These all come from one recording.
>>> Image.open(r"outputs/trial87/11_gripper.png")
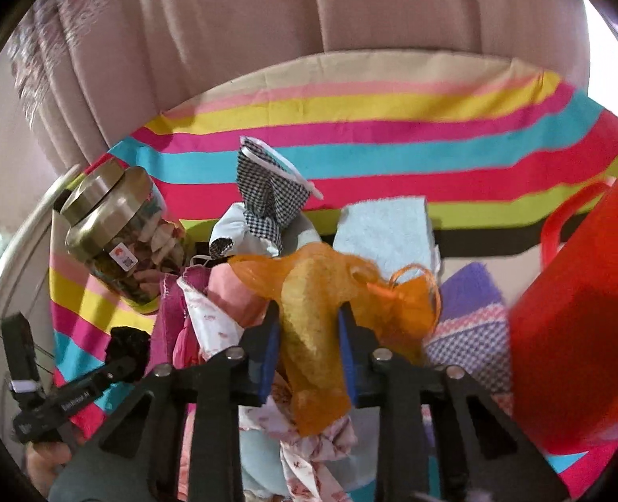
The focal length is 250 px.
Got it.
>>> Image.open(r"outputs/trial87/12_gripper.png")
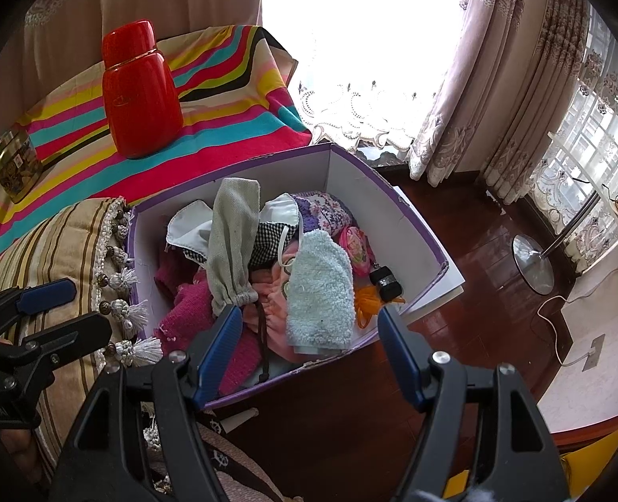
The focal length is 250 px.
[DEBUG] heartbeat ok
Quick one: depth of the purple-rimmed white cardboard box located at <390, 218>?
315 millimeters
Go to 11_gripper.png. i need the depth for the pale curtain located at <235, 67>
339 millimeters
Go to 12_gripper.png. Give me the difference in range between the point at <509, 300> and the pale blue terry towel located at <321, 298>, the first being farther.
751 millimeters
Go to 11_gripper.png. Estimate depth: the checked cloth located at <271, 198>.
224 millimeters
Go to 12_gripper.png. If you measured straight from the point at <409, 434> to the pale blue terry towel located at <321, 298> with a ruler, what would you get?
846 millimeters
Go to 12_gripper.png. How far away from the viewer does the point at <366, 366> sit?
794 millimeters
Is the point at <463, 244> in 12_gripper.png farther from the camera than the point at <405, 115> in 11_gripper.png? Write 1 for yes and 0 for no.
1
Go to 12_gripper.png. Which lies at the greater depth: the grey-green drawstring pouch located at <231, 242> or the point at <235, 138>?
the point at <235, 138>
